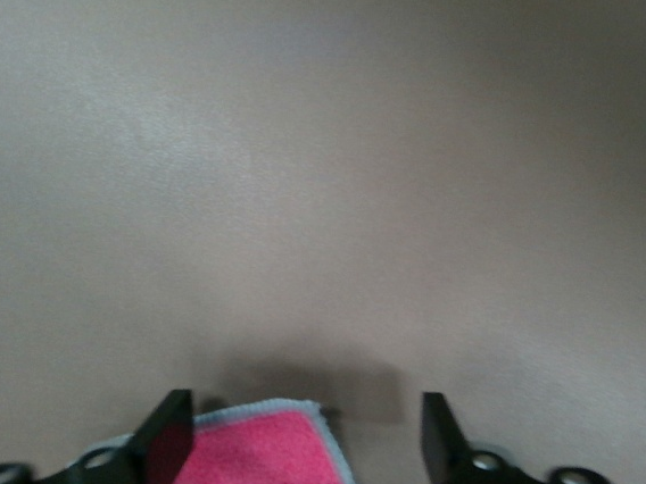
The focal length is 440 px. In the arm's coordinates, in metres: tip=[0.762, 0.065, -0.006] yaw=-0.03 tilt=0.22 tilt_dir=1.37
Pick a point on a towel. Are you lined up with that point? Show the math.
Towel: pixel (265, 460)
Going straight down, the gripper lands at: (311, 407)
Gap right in the picture ≈ -0.016 m
Gap up in the picture ≈ -0.016 m
Picture right, in the arm's axes = (cos(yaw), sin(yaw)) = (cos(-0.03), sin(-0.03)) = (1.000, -0.030)
Picture up, in the arm's axes = (-sin(yaw), cos(yaw)) = (0.030, 1.000)
Move = gap right × picture right + gap up × picture up = -0.016 × (1.000, -0.030) + (-0.016) × (0.030, 1.000) = (-0.016, -0.016) m
Goal = tip + move = (0.762, 0.065) + (-0.016, -0.016) = (0.746, 0.049) m
Distance to move = √((-0.016)² + (-0.016)²) = 0.023 m
Lined up (within 0.02 m)? 0.023 ≥ 0.02, so no
